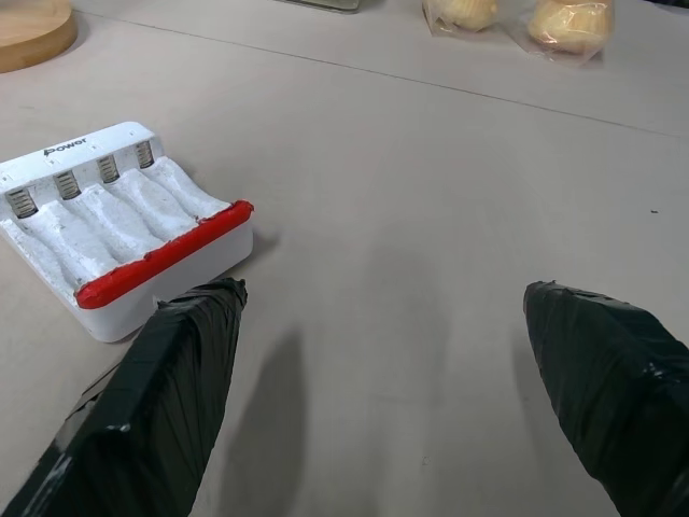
The nearer to the camera, of point (169,358) and point (550,284), is point (169,358).
Along the camera's viewing axis, point (84,420) is 56 mm out.
The straight-line distance between point (187,329) and point (305,493) is 56 mm.
Seen from the camera, of point (187,329) and point (305,493) the further one is point (305,493).
The estimated depth of point (556,380) from the camera is 86 mm.
The depth at point (83,366) is 117 mm.
